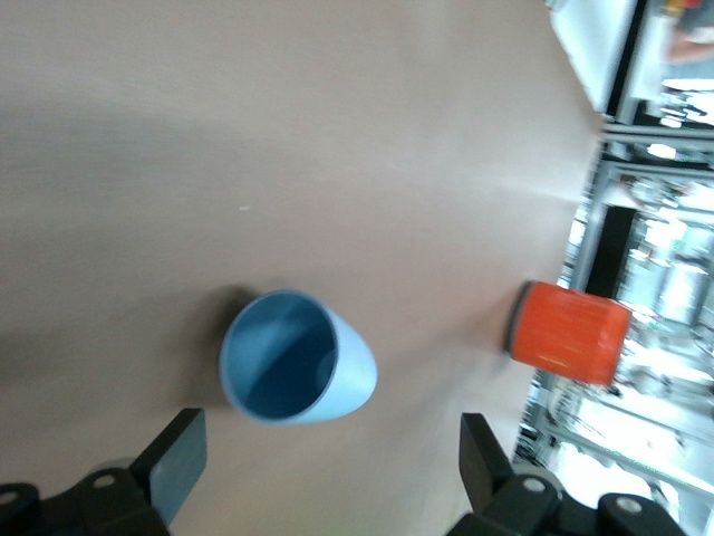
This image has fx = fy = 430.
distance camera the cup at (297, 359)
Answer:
12.2 inches, roughly.
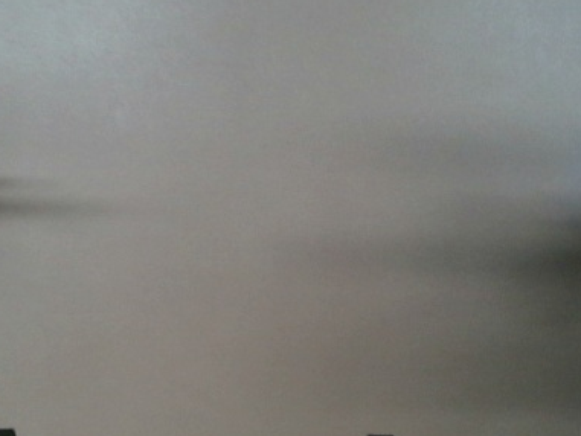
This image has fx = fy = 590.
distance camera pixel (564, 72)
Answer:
21.1 inches, roughly.
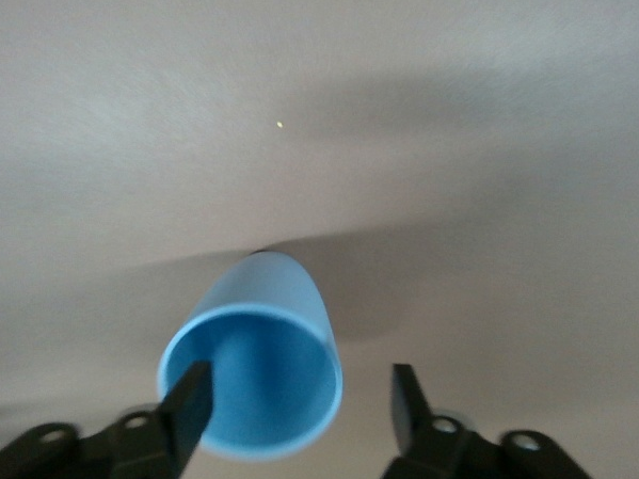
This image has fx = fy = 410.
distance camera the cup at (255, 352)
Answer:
10.1 inches, roughly.
